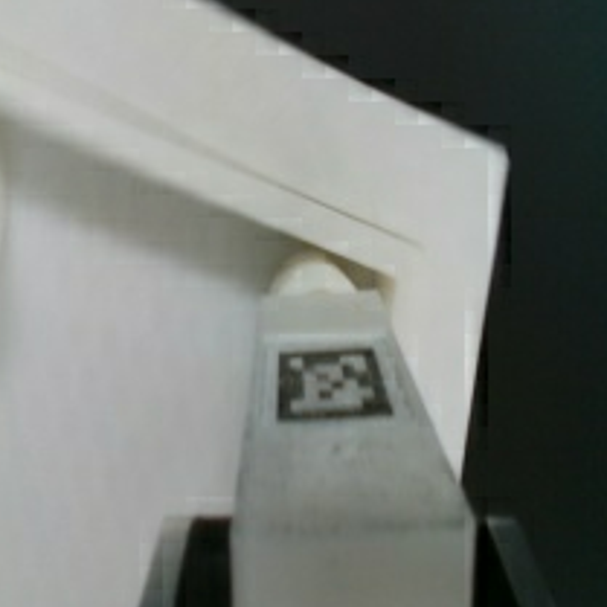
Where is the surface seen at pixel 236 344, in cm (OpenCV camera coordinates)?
(-2.2, 0.8, 15.4)

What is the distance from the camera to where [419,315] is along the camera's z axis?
5.13 inches

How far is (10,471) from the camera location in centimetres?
15.1

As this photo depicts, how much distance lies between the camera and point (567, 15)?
156 millimetres

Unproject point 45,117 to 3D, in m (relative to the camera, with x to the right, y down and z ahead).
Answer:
(-0.066, -0.027, 0.117)

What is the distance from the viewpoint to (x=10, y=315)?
147 mm

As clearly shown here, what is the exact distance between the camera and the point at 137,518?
0.156m

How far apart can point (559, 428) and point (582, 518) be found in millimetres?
23

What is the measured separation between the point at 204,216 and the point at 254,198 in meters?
0.031

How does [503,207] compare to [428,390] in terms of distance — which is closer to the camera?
[428,390]

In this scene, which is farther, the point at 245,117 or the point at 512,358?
the point at 512,358

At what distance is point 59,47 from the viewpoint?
116mm

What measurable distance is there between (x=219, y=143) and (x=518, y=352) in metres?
0.112

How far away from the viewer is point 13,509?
15.2 centimetres

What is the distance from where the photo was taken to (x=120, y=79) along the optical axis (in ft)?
0.387

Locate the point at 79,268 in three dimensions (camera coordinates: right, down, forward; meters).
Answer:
(-0.071, -0.006, 0.147)

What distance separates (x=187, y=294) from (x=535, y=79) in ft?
0.408

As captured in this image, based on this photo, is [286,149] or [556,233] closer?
[286,149]

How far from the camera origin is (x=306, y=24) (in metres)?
0.149

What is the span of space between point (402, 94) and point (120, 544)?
0.418 ft

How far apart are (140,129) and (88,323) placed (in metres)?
0.050
